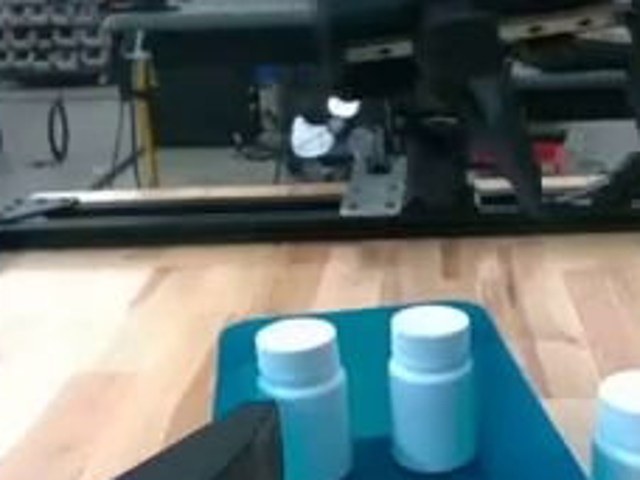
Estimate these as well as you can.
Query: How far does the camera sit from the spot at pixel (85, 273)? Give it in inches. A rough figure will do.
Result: Estimated at 29 in.
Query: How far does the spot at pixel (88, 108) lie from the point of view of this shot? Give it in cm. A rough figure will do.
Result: Maybe 492 cm.
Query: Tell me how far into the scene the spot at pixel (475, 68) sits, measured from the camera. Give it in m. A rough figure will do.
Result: It's 0.34 m away.
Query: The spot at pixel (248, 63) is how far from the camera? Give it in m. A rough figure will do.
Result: Estimated at 1.17 m.
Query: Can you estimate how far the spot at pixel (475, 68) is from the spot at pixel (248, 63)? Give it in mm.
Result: approx 864 mm
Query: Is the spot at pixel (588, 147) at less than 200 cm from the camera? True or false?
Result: True.
